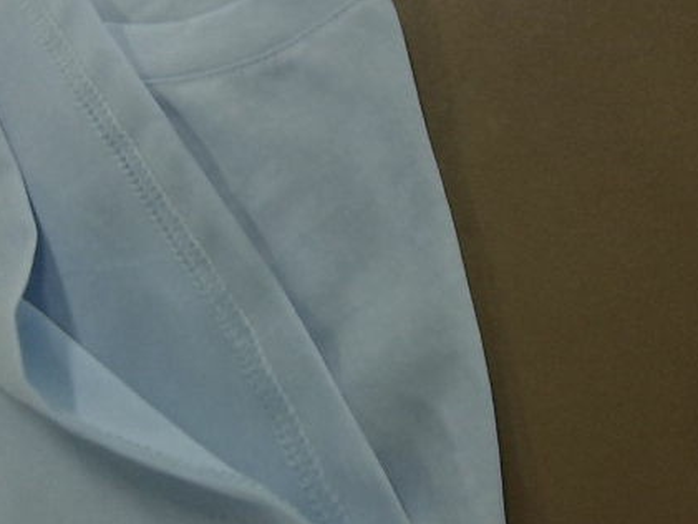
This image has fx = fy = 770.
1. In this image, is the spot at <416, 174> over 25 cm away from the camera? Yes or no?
no
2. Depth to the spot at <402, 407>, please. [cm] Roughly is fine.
Approximately 19 cm.
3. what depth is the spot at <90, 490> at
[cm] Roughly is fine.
Roughly 21 cm from the viewpoint.
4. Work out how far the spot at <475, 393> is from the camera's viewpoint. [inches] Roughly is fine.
Looks like 7 in.
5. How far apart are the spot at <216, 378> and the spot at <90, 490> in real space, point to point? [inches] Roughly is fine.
It's about 2 in.
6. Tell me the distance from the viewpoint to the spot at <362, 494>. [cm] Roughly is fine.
It's 19 cm away.
